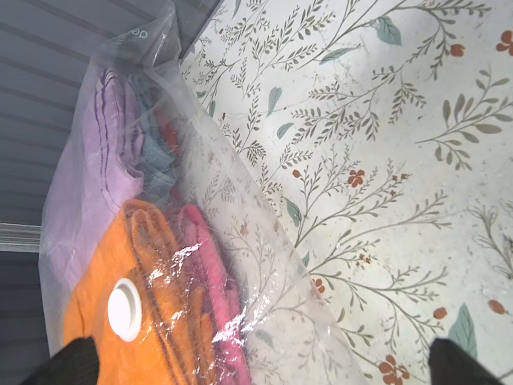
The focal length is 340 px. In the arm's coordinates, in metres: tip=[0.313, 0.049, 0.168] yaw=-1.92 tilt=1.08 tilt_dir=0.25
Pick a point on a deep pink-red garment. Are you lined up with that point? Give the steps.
Deep pink-red garment: pixel (202, 263)
Where the gripper would land if lowered vertically: (464, 330)
Offset right in the image: about -0.234 m
Offset up in the image: about 0.048 m
Image right, in the arm's axes = (cos(yaw), sin(yaw)) = (cos(-1.92), sin(-1.92)) = (-0.342, -0.940)
Image up, in the arm's axes = (-sin(yaw), cos(yaw)) = (0.940, -0.342)
Move = offset right * image right + offset up * image up = -0.234 * (-0.342, -0.940) + 0.048 * (0.940, -0.342) = (0.125, 0.204) m
New position = tip + move = (0.313, 0.049) + (0.125, 0.204) = (0.438, 0.253) m
Distance to move = sqrt(0.125^2 + 0.204^2) = 0.239 m
Lined up (within 0.02 m)? 0.239 >= 0.02, so no
